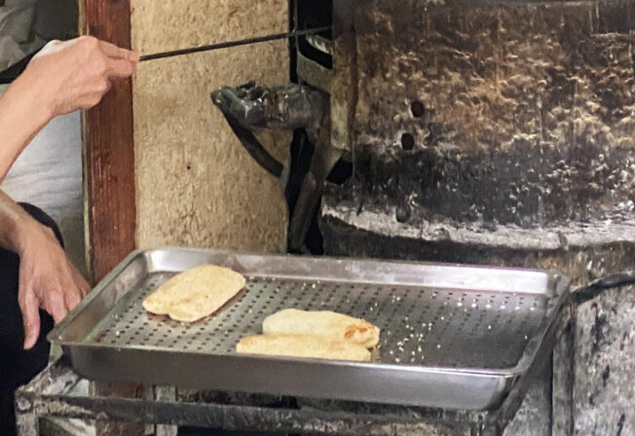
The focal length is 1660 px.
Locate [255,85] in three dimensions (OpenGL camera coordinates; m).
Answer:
(-0.11, 0.23, -2.83)

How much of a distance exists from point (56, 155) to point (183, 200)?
0.42 m

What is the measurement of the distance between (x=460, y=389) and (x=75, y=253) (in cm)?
174

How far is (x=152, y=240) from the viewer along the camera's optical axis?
3278mm

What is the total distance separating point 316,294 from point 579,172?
0.44 meters

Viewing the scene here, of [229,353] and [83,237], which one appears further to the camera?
[83,237]

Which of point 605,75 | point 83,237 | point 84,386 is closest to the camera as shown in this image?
point 605,75

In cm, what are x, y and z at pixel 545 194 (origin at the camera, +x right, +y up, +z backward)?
(35, 4, -254)

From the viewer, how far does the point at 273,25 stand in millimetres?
3365

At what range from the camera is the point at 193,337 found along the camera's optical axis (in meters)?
2.29

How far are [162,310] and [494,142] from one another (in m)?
0.57

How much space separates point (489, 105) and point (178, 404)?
71cm

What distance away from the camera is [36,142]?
357cm

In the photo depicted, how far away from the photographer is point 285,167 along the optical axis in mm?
3238

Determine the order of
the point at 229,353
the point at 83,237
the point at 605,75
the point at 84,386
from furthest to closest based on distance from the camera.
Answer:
the point at 83,237 → the point at 84,386 → the point at 605,75 → the point at 229,353

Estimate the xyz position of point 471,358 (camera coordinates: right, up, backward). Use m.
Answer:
(0.21, -0.19, -2.22)

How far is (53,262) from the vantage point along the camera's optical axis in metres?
2.96

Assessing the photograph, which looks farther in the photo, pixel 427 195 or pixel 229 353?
pixel 427 195

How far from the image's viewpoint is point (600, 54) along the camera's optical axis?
2485 millimetres

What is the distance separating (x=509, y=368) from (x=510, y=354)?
0.15m

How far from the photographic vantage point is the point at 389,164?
103 inches

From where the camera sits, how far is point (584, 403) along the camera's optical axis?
2633 mm
